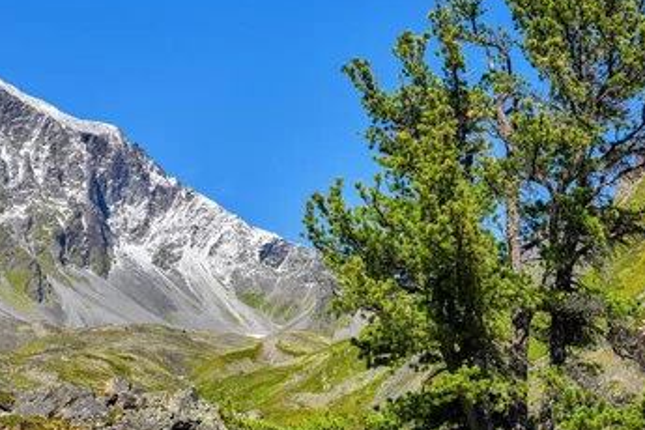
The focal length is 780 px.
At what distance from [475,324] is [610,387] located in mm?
4293

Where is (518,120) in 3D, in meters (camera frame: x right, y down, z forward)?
(5.07, -2.45, 20.94)

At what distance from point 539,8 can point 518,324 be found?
897cm

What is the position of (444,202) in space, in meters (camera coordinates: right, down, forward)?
(3.02, -0.29, 19.93)

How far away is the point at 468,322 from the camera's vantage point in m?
19.6

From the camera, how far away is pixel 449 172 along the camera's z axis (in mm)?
19261

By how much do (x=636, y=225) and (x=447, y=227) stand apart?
7.69 meters

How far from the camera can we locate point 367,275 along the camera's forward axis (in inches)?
786

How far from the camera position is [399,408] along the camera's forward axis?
20.6 meters

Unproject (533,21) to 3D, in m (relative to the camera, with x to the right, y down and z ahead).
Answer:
(5.82, -5.37, 22.44)

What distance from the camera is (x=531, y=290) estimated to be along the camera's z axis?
21.0m

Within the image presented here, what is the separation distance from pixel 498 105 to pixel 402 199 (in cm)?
578

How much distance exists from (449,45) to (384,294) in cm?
880

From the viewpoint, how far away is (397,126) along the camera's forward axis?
24.7 m

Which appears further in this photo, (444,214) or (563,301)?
(563,301)

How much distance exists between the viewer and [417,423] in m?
21.7

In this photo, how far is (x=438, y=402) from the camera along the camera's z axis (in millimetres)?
19762

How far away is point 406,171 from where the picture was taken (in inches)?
883

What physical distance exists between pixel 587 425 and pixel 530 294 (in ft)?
11.4

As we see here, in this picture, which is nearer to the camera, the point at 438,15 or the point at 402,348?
the point at 402,348
